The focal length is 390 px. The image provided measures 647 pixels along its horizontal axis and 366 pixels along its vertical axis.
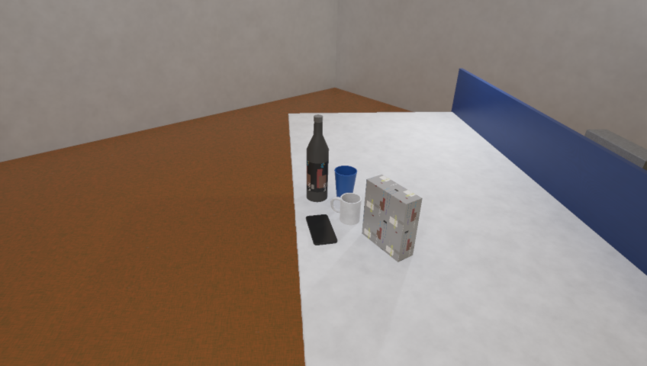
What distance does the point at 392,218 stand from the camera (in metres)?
1.074

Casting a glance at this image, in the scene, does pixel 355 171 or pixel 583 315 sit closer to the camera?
pixel 583 315

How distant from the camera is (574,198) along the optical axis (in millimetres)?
1340

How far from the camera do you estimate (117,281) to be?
209.0 centimetres

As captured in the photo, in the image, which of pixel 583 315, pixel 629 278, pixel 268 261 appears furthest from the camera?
pixel 268 261

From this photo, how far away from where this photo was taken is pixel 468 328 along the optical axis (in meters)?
0.907

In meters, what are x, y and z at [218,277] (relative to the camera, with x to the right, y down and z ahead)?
(-0.567, 0.513, 2.133)

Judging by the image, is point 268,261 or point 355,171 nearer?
point 355,171

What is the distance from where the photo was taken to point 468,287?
1023 millimetres

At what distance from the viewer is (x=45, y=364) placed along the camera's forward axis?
5.428ft

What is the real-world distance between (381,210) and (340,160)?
60.4cm

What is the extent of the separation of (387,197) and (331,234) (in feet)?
0.757

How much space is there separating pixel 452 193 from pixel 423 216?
0.716 feet

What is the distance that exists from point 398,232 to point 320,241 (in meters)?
0.239

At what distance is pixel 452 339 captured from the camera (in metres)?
0.878

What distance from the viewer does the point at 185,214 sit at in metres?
2.663

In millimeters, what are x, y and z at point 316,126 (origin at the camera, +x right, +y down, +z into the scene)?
(-23, -183, 1268)

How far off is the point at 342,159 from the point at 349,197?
0.430 meters

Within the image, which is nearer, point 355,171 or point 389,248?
point 389,248

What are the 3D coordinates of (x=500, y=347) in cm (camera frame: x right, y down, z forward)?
(38.6, 36.0, 86.3)

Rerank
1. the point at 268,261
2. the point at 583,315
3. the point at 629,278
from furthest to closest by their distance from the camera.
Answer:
the point at 268,261
the point at 629,278
the point at 583,315

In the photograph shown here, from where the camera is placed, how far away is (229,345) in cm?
175.5

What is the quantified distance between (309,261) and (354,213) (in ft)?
0.756
